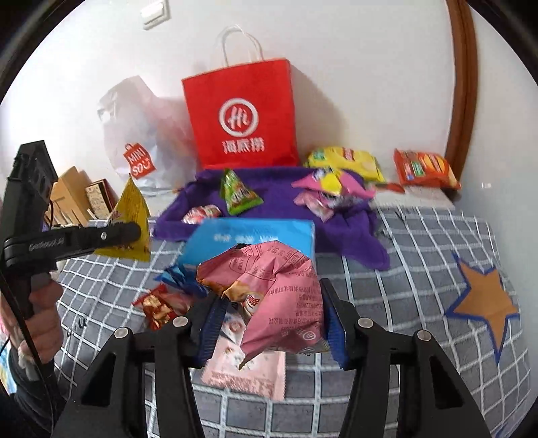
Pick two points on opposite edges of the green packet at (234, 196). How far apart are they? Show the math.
Physical span ≈ 5.1 cm
Edge pixels: (226, 205), (245, 185)
Span in pixels = √((245 - 226)² + (205 - 185)²) = 28 px
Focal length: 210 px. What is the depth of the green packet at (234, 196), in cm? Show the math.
Distance = focal length × physical span / span in pixels = 210 × 5.1 / 28 = 38.2 cm
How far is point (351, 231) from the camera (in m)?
0.26
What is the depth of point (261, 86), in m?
0.34
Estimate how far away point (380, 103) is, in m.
0.40
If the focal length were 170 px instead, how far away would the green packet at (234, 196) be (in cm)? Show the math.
Distance = focal length × physical span / span in pixels = 170 × 5.1 / 28 = 31.0 cm
